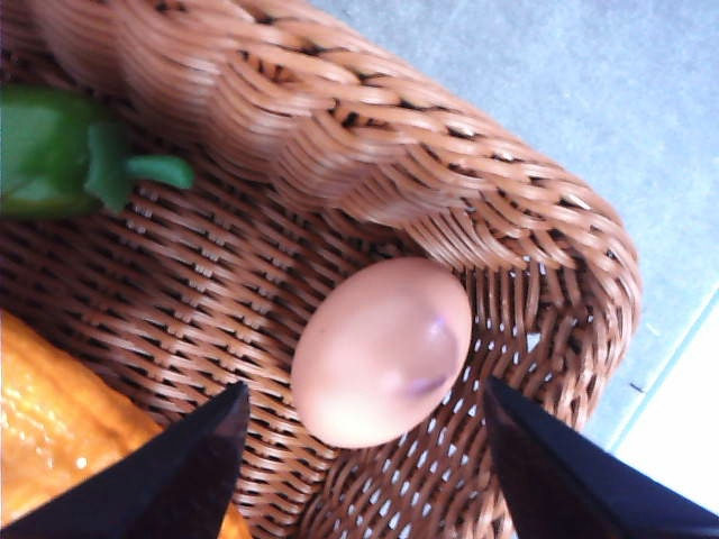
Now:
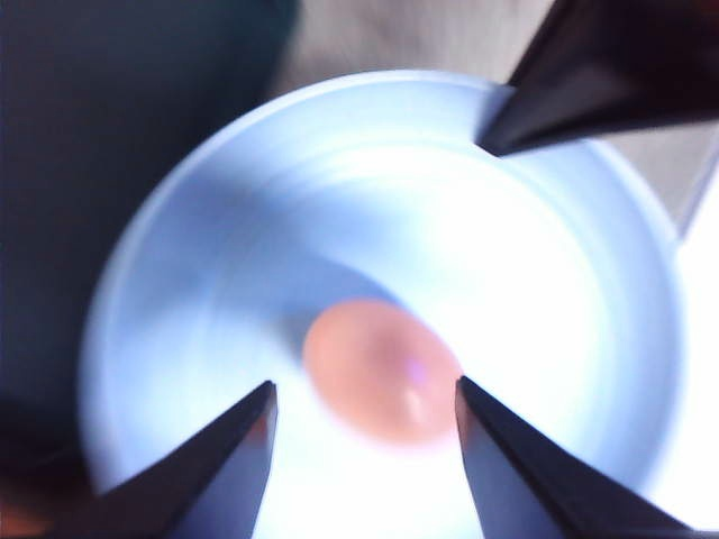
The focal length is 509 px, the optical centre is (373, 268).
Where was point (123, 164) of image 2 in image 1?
out of view
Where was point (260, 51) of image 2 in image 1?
out of view
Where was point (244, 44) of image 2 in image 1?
out of view
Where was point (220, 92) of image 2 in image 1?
out of view
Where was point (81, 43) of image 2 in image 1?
out of view
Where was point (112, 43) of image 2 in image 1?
out of view
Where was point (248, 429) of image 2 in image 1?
on the gripper
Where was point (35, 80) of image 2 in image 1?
out of view
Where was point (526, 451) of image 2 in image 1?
on the gripper
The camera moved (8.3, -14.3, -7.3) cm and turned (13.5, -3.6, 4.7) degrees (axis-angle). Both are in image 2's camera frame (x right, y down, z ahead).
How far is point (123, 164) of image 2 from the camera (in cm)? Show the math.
Match in image 1: out of view, so can't triangulate
Depth by eye: about 24.0 cm
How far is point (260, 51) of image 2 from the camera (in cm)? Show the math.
Match in image 1: out of view, so can't triangulate
Depth by eye: about 24.6 cm
